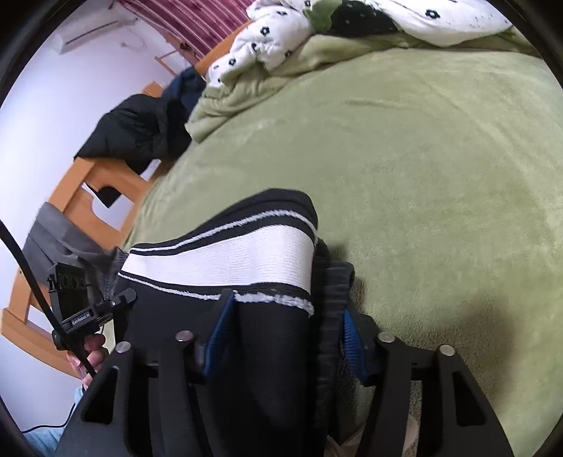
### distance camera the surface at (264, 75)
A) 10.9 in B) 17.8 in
B

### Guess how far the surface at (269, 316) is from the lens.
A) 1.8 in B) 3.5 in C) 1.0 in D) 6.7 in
B

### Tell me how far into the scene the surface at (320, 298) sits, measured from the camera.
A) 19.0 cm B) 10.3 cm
B

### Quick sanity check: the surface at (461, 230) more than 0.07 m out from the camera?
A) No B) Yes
B

